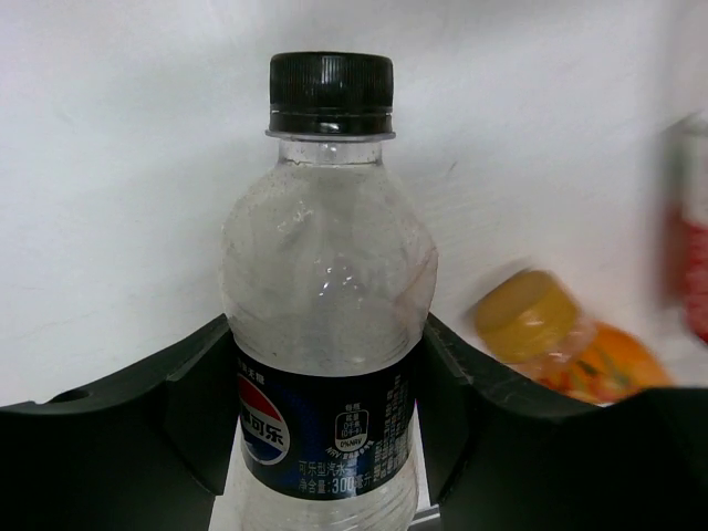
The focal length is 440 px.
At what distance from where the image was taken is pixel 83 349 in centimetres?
19.1

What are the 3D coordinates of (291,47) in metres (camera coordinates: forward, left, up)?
(0.152, 0.019, 0.078)

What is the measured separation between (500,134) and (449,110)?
0.023 meters

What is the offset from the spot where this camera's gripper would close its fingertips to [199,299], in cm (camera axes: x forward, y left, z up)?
(3.6, 5.7, 0.4)

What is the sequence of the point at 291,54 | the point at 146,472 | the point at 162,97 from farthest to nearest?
1. the point at 162,97
2. the point at 291,54
3. the point at 146,472

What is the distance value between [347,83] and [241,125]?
76 millimetres

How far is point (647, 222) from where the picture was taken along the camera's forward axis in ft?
0.616

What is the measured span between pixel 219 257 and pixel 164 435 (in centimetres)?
10.8

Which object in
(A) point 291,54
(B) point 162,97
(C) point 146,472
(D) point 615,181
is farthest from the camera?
(D) point 615,181

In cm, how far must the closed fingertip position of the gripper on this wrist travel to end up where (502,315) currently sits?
7.0

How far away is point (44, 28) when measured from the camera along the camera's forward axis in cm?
14.4

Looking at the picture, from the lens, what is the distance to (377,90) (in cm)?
10.0

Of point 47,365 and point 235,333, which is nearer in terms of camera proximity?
point 235,333

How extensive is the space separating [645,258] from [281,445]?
0.591ft

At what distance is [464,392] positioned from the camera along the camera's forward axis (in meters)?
0.082

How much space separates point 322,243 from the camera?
0.329ft

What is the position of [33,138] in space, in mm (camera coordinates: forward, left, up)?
(157, 114, 48)

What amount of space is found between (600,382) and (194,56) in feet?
0.608

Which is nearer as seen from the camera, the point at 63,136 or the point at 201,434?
the point at 201,434

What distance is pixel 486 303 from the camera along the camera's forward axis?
0.190m

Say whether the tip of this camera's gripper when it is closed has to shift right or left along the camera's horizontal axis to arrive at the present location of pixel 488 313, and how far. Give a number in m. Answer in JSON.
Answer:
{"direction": "right", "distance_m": 0.065}

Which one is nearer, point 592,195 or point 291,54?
point 291,54

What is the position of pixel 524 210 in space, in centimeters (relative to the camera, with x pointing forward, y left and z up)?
(18.1, -7.5, 2.5)

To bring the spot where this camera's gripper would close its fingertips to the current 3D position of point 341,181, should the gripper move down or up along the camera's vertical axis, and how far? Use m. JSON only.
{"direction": "up", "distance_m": 0.038}

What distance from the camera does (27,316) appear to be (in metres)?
0.183

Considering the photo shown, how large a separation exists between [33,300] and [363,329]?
156 mm

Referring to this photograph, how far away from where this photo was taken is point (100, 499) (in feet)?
0.207
